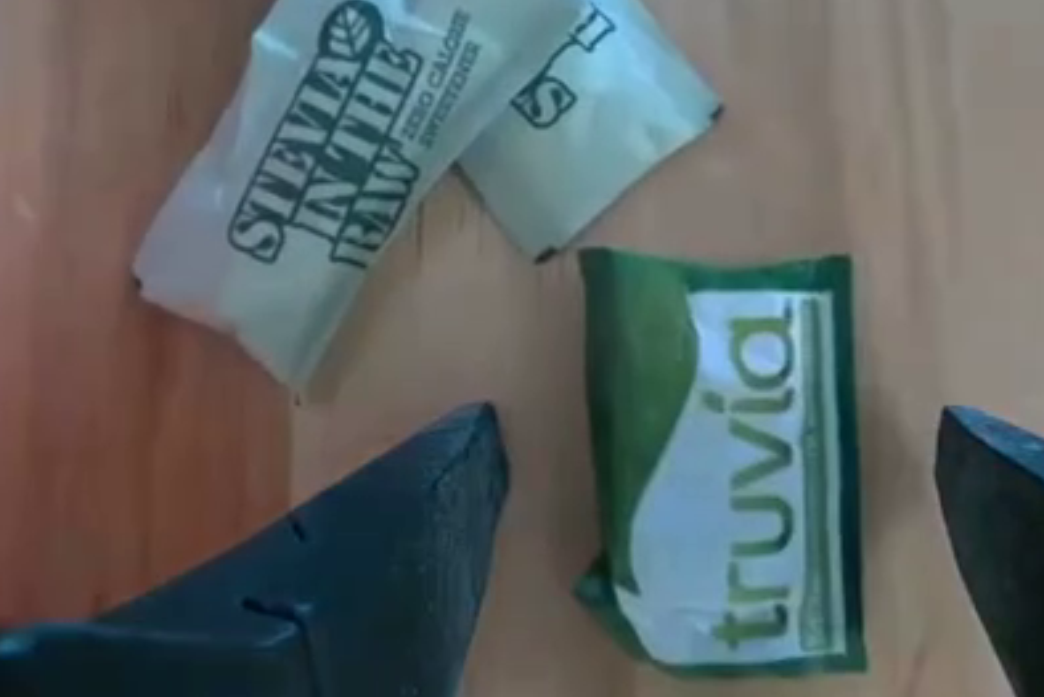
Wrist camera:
Compared with the green sachet at pixel (719,584), the white sachet at pixel (417,22) sits to the left in the photo.
In this shot, the vertical image direction of the white sachet at pixel (417,22) with respect to the green sachet at pixel (719,584) is up.
